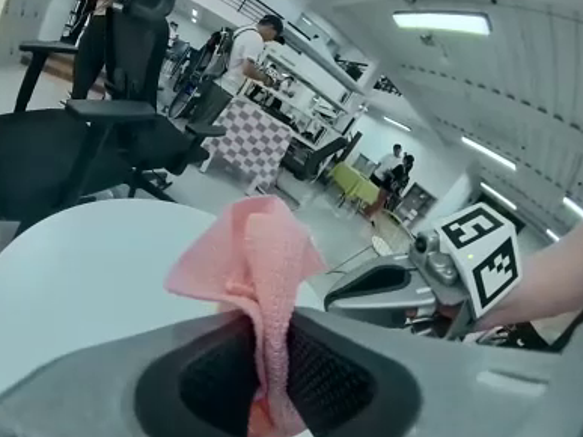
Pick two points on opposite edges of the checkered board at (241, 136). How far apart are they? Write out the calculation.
Physical size ≈ 62.8 cm
Endpoints: (218, 120), (279, 162)
Size in the image = √((279 - 218)² + (162 - 120)²) = 74 px
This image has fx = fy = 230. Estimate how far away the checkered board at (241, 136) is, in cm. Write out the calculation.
Depth = focal length × physical size / size in the image = 230 × 62.8 / 74 = 195.2 cm
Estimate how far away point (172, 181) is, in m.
1.644
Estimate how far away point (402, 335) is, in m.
0.064
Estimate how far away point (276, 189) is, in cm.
272.7
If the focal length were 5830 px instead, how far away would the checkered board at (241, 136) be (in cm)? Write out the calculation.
Depth = focal length × physical size / size in the image = 5830 × 62.8 / 74 = 4947.6 cm
